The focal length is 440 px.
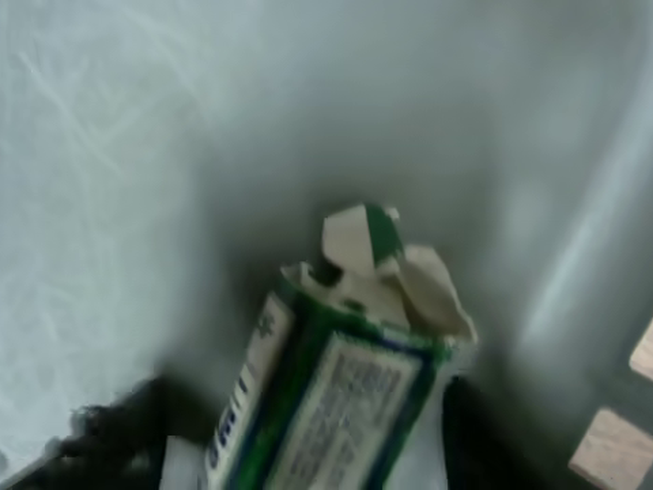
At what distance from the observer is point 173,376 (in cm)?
9.3

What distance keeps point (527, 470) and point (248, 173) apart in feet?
0.22

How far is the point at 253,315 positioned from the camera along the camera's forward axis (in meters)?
0.09

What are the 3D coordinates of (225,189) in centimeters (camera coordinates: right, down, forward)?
(-2.0, -1.1, 8.7)

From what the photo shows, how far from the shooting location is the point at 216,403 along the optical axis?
3.77 inches

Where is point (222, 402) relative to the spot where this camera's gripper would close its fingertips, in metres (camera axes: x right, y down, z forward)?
(-0.018, 0.001, 0.001)

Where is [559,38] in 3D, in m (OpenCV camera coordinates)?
(0.048, -0.043, 0.093)

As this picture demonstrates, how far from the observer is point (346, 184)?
9.1cm

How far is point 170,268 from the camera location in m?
0.09

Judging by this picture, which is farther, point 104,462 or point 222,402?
point 222,402

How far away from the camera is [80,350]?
0.09 meters

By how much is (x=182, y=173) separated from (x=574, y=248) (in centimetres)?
8.7

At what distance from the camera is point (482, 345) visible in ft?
0.34

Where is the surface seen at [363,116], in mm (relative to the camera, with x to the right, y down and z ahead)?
(7, -26, 89)

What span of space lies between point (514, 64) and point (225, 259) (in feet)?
0.24

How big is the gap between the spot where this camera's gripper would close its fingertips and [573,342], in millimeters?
62

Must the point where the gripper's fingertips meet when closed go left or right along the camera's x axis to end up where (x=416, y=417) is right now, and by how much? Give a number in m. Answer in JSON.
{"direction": "right", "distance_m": 0.021}

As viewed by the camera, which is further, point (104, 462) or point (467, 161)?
point (467, 161)

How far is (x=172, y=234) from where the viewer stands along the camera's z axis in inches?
3.41

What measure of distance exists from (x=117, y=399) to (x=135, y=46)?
0.232 ft

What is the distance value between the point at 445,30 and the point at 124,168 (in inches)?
2.68

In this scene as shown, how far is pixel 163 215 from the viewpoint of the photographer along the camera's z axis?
8.6cm

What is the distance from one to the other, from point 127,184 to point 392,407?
0.06 metres
